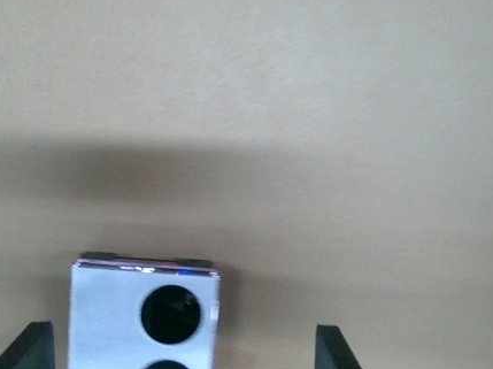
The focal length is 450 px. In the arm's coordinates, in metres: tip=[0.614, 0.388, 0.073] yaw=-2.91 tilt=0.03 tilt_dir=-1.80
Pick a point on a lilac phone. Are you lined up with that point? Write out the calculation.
Lilac phone: pixel (144, 341)
Spot straight below the gripper: (193, 278)
Gap right in the image ≈ -0.026 m
Gap up in the image ≈ -0.034 m
Image right, in the arm's axes = (cos(yaw), sin(yaw)) = (cos(-2.91), sin(-2.91)) = (-0.973, -0.230)
Image up, in the arm's axes = (-sin(yaw), cos(yaw)) = (0.230, -0.973)
Move = gap right × image right + gap up × image up = -0.026 × (-0.973, -0.230) + (-0.034) × (0.230, -0.973) = (0.017, 0.039) m
Goal = tip + move = (0.614, 0.388) + (0.017, 0.039) = (0.631, 0.427) m
Distance to move = √(0.017² + 0.039²) = 0.043 m
Lined up (within 0.02 m)? 0.043 ≥ 0.02, so no
